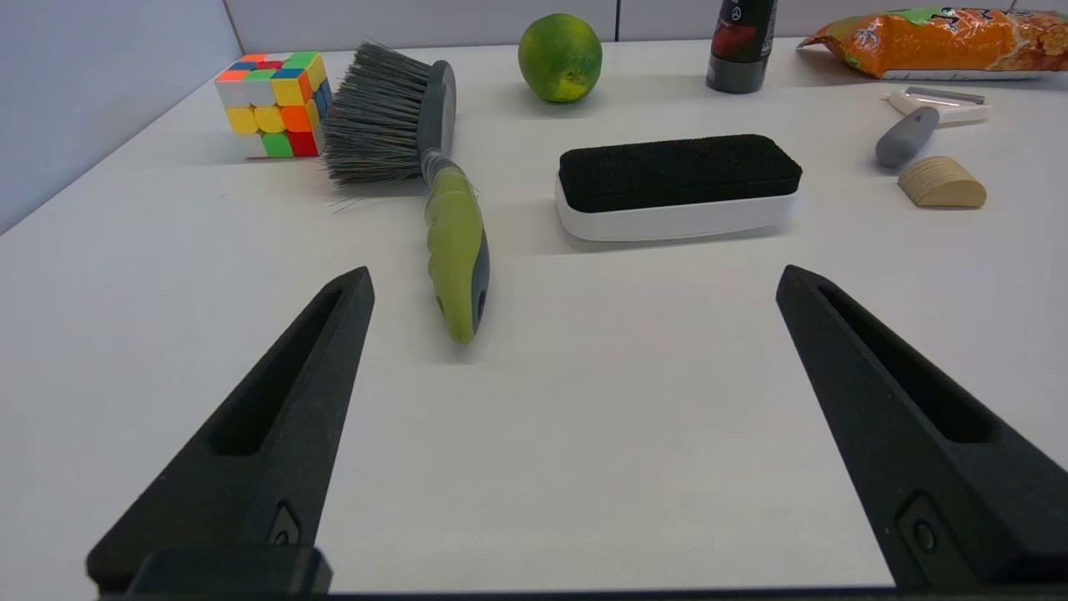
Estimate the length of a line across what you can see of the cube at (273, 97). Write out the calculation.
Real span: about 7.2 cm
Opposite edges: (272, 53), (275, 157)
Span in pixels = sqrt((275 - 272)^2 + (157 - 53)^2) = 104 px
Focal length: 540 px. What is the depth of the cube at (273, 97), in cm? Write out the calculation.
Depth = focal length * real span / span in pixels = 540 * 7.2 / 104 = 37.4 cm
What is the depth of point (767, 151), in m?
0.301
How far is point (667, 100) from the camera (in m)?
0.448
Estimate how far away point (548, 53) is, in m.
0.406
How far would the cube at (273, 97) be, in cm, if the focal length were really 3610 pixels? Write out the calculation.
Depth = focal length * real span / span in pixels = 3610 * 7.2 / 104 = 249.9 cm
